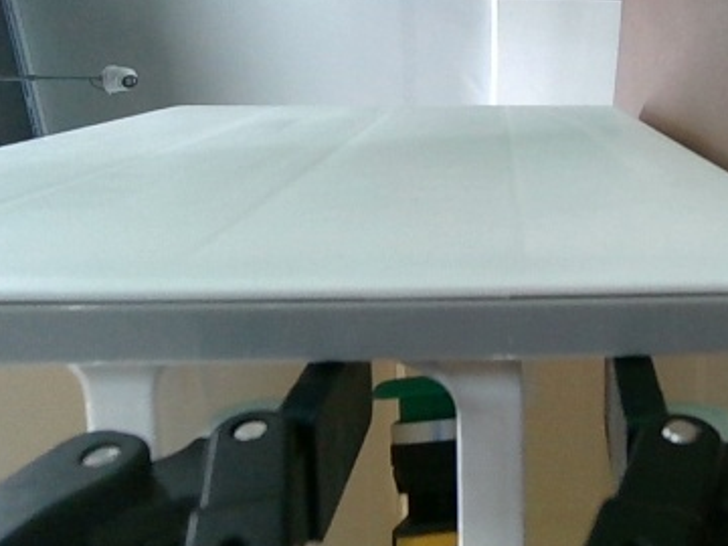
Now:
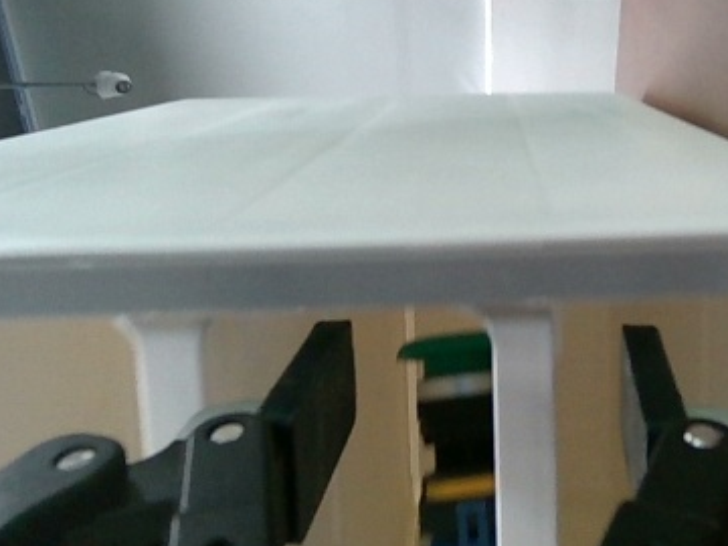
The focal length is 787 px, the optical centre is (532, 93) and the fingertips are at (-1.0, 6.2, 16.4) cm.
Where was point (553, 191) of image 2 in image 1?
[530, 229]
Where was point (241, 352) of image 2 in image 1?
[196, 399]
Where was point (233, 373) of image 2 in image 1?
[188, 418]
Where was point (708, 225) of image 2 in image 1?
[687, 279]
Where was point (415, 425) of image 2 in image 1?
[389, 468]
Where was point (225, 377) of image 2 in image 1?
[179, 423]
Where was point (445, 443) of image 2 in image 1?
[419, 493]
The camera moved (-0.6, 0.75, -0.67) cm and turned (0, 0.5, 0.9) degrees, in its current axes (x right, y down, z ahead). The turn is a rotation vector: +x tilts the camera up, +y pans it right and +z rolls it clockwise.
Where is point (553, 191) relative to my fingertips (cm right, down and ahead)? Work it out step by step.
Match in image 1: (530, 229)
Lens distortion: small
With the camera's turn undone = (530, 229) rotated by (0, -0.5, -0.9) degrees = (525, 229)
Parallax in y = 229 - 191 = 38 px
Pixels from centre = 229 - 93 = 136 px
Depth = (focal length * move down - pixels from centre * move ahead) / parallax = (787 * 0.75 - 136 * (-0.67)) / 38 = (590.25 - (-91.12)) / 38 = 681.37 / 38 = 17.9 cm
Right of the camera = (x - centre x) * depth / focal length = (553 - 532) * 17.9 / 787 = 0.5 cm
Down from the camera = (y - centre y) * depth / focal length = (191 - 93) * 17.9 / 787 = 2.2 cm
Offset = (right, down, depth) - fingertips = (0.5, 2.2, 17.9) - (-1.0, 6.2, 16.4) = (1.5, -4.0, 1.5) cm
Between the fingers? no
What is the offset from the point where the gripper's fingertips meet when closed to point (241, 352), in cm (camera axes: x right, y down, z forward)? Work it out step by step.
Match in image 1: (196, 399)
Lens distortion: small
With the camera's turn undone = (196, 399) rotated by (0, -0.5, -0.9) degrees = (193, 405)
Parallax in y = 405 - 352 = 53 px
Pixels from centre = 405 - 93 = 312 px
Depth = (focal length * move down - pixels from centre * move ahead) / parallax = (787 * 0.75 - 312 * (-0.67)) / 53 = (590.25 - (-209.04)) / 53 = 799.29 / 53 = 15.1 cm
Right of the camera = (x - centre x) * depth / focal length = (241 - 532) * 15.1 / 787 = -5.6 cm
Down from the camera = (y - centre y) * depth / focal length = (352 - 93) * 15.1 / 787 = 5.0 cm
Offset = (right, down, depth) - fingertips = (-5.6, 5.0, 15.1) - (-1.0, 6.2, 16.4) = (-4.6, -1.2, -1.3) cm
Between the fingers? maybe
